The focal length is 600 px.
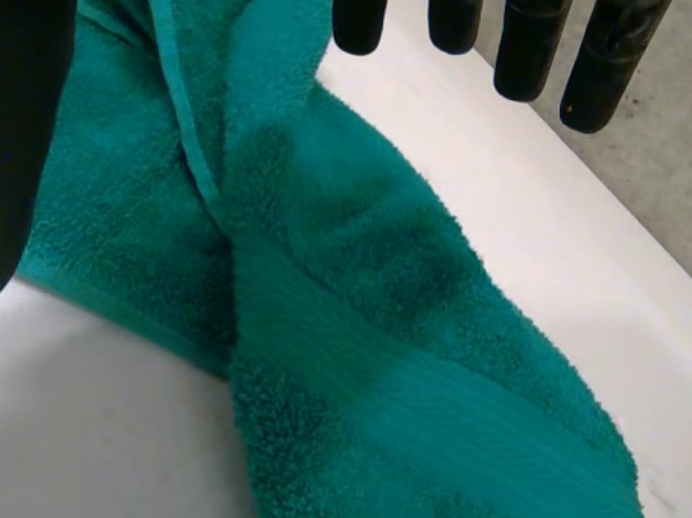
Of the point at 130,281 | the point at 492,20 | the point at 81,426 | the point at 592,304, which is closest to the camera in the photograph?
the point at 81,426

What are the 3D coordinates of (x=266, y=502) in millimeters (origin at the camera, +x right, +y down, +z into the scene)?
(-22, 68, 167)

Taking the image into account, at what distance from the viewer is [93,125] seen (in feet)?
0.718

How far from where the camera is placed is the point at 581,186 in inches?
22.91

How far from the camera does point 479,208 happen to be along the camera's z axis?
1.287 feet

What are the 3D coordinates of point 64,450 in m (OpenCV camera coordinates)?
(-0.070, 0.048, 0.147)

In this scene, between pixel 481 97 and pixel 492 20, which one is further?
pixel 492 20

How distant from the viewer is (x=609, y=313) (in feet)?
1.347

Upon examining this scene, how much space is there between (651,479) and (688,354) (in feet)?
0.623

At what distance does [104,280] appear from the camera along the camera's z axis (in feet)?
0.596

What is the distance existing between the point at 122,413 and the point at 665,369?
0.373m

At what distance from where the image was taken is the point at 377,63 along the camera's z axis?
45.4cm

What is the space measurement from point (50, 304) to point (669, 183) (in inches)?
24.13

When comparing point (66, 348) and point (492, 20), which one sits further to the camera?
point (492, 20)

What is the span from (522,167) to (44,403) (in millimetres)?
433

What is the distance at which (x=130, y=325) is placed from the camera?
0.589 feet

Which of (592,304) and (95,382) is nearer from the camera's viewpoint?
(95,382)

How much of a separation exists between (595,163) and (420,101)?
0.287 metres

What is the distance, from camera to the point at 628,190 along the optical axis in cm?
63.5

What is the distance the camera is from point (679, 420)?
368 mm

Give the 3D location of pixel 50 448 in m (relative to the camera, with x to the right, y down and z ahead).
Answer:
(-0.073, 0.047, 0.146)

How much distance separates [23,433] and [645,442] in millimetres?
308

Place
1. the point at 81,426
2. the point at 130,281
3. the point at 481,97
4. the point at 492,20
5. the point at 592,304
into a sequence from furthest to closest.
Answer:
the point at 492,20, the point at 481,97, the point at 592,304, the point at 130,281, the point at 81,426
